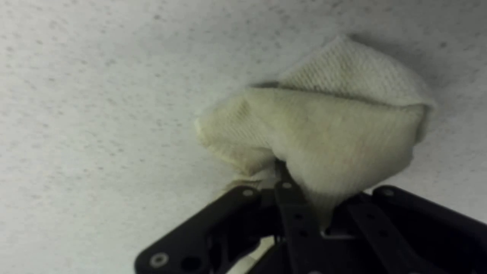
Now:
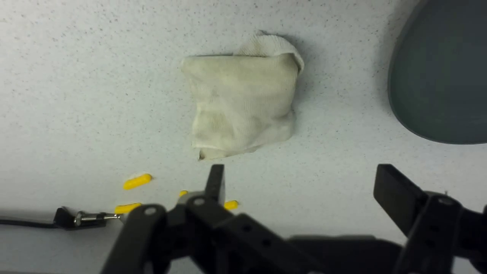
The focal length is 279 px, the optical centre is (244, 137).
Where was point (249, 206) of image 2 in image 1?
out of view
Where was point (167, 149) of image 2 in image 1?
out of view
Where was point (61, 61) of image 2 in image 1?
[53, 224]
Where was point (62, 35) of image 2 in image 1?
[48, 191]
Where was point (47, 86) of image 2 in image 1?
[42, 256]
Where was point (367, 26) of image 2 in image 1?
out of view
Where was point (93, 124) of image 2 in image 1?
out of view
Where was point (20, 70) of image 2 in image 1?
[0, 245]
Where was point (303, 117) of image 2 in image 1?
hidden
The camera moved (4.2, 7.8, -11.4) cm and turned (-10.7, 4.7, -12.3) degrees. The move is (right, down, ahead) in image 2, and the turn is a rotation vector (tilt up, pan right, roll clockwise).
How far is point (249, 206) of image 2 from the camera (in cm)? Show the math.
Match in image 1: out of view, so can't triangulate
Depth ≈ 52.9 cm
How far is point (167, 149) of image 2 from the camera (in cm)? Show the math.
Match in image 1: out of view, so can't triangulate
Depth ≈ 41.3 cm
